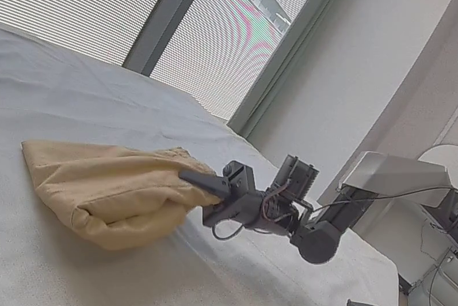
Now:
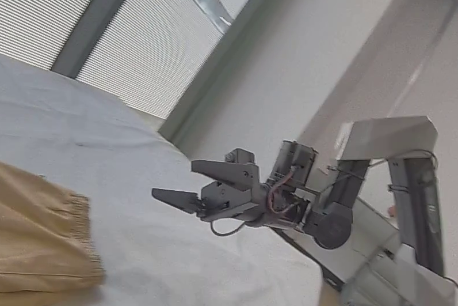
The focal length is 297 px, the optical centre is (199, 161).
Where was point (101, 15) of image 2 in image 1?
[171, 15]
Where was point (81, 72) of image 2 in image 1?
[154, 71]
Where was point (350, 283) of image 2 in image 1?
[417, 285]
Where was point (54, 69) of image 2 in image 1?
[129, 68]
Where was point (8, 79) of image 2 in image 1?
[90, 76]
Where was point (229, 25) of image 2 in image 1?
[291, 23]
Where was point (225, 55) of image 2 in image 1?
[291, 51]
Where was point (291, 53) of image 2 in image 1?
[357, 48]
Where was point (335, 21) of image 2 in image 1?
[400, 13]
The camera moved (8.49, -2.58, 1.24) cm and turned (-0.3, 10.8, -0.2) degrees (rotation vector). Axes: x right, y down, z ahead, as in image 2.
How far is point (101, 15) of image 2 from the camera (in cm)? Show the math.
In image 1: (171, 15)
Lens distortion: too large to triangulate
Depth by eye: about 135.6 cm
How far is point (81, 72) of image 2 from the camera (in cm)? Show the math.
In image 1: (154, 71)
Lens distortion: too large to triangulate
Depth by eye: about 146.3 cm
